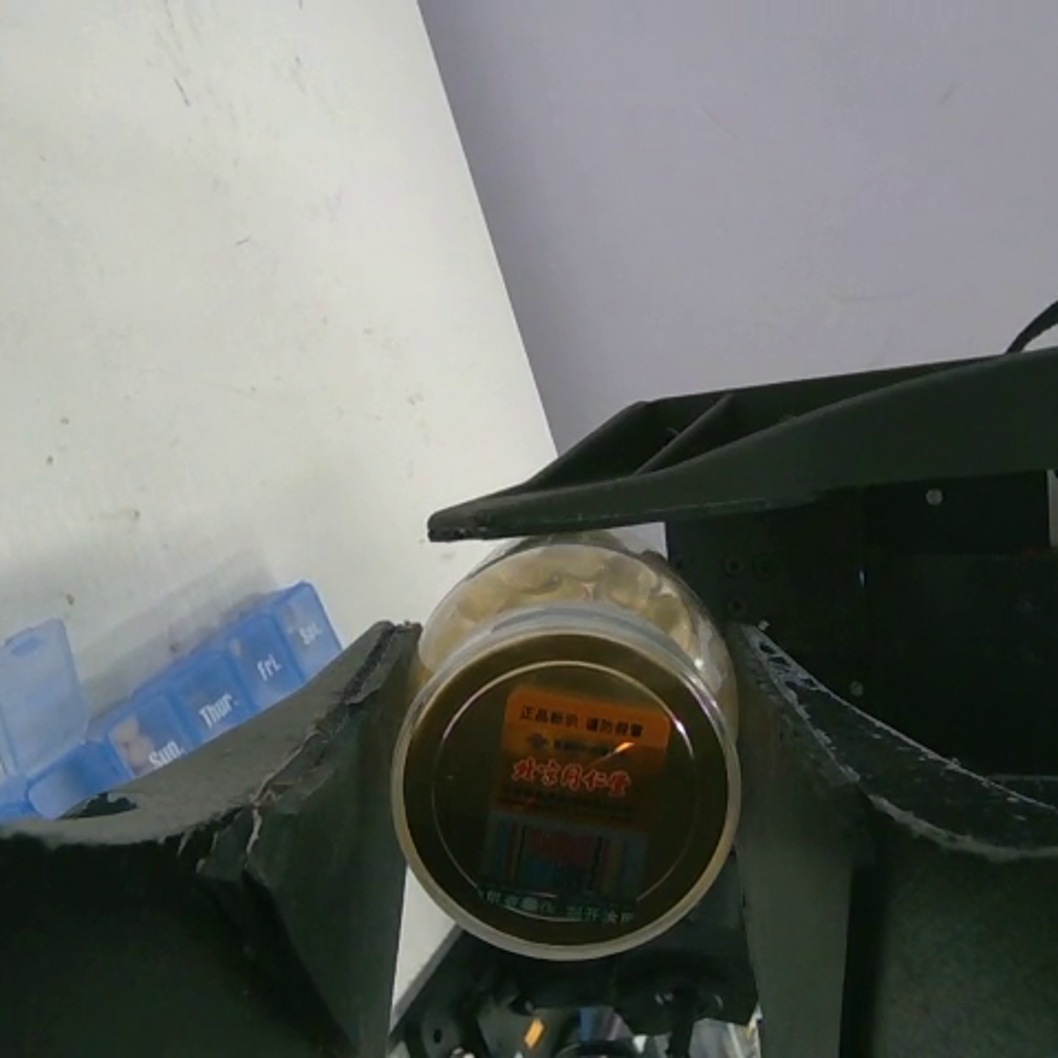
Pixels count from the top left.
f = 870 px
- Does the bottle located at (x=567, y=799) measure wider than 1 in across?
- yep
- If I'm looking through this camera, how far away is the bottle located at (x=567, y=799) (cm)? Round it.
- about 11 cm
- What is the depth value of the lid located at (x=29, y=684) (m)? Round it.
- about 0.23 m
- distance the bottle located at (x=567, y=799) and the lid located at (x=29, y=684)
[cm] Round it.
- about 19 cm
